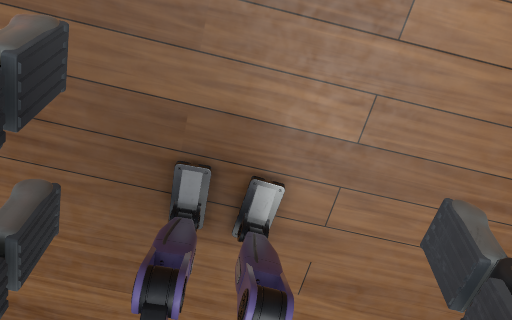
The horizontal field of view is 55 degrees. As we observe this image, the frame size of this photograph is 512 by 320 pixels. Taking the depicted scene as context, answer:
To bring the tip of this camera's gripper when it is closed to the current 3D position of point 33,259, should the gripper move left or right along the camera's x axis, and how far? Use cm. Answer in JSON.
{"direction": "left", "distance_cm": 6.7}

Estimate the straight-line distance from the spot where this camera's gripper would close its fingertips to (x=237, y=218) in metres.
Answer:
1.239

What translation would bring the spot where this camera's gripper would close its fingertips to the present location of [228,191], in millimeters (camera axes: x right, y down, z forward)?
(-76, 79, 1212)

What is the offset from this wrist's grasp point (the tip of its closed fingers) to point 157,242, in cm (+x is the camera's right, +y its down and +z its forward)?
(-21.0, 16.8, 89.7)

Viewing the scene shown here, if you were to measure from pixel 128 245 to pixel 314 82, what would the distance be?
0.742m

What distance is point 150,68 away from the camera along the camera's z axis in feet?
3.917

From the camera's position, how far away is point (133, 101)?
4.065 ft

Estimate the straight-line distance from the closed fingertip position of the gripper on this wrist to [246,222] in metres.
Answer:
1.187

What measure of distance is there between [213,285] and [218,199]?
329 millimetres

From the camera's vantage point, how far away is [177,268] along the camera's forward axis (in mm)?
1013

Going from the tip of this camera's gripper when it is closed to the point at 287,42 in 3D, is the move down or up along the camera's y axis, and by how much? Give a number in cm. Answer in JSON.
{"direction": "up", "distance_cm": 28.4}

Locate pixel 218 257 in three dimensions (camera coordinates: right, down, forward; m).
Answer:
(-0.114, 0.295, 1.487)

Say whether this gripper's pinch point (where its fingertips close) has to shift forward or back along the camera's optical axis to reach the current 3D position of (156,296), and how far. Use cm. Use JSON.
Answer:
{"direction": "forward", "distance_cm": 72.4}

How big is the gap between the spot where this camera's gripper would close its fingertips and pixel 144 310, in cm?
79.1

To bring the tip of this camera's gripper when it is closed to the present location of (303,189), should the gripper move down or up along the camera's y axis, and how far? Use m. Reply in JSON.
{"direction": "down", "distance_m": 0.073}

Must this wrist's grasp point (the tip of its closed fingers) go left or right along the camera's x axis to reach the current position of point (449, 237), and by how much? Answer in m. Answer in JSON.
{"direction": "right", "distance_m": 0.060}

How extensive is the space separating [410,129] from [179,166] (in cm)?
60.7

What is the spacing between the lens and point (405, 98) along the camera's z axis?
121.2 centimetres

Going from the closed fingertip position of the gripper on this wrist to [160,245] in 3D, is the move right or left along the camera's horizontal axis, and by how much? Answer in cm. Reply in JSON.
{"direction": "left", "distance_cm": 20.1}

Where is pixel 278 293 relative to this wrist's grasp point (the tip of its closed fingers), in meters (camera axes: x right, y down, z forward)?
(0.043, 0.244, 0.776)
